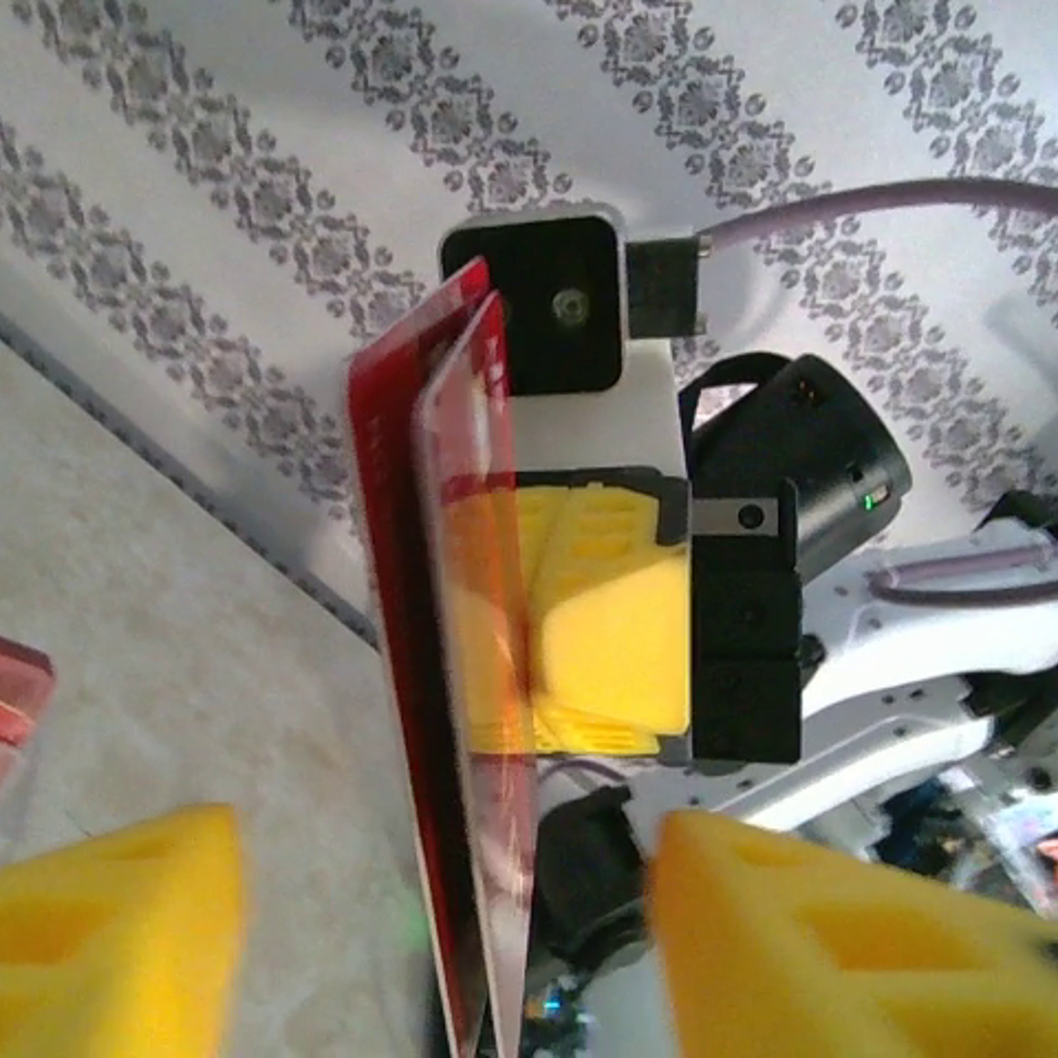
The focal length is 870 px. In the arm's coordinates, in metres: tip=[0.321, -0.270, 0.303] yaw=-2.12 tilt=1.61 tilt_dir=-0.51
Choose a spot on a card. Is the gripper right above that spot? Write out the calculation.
Card: at (459, 728)
Spot straight below the gripper: (447, 852)
Offset right in the image ≈ -0.011 m
Offset up in the image ≈ -0.001 m
Image right, in the arm's axes = (cos(yaw), sin(yaw)) = (cos(-2.12), sin(-2.12)) = (-0.522, -0.853)
Image up, in the arm's axes = (-sin(yaw), cos(yaw)) = (0.853, -0.522)
Move = offset right × image right + offset up × image up = -0.011 × (-0.522, -0.853) + (-0.001) × (0.853, -0.522) = (0.005, 0.010) m
Goal = tip + move = (0.321, -0.270) + (0.005, 0.010) = (0.326, -0.260) m
Length of the move = √(0.005² + 0.010²) = 0.011 m
Lined up (within 0.02 m)? 0.011 < 0.02, so yes
